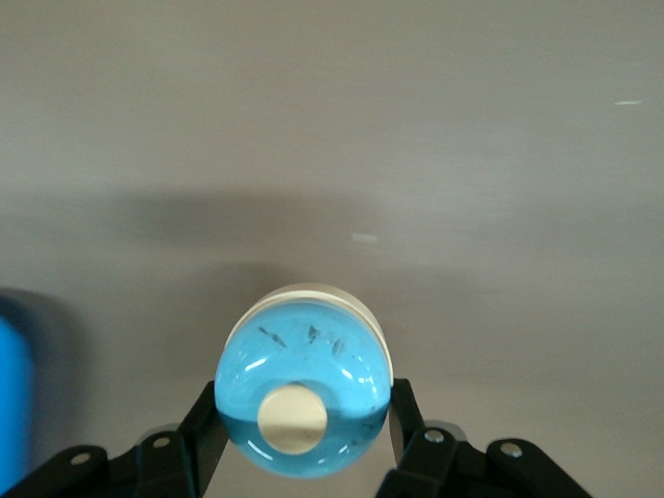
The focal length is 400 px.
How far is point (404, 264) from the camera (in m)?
0.24
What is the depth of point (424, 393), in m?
0.25
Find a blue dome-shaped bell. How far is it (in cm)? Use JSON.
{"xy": [304, 400], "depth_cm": 11.3}
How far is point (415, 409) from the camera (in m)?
0.13
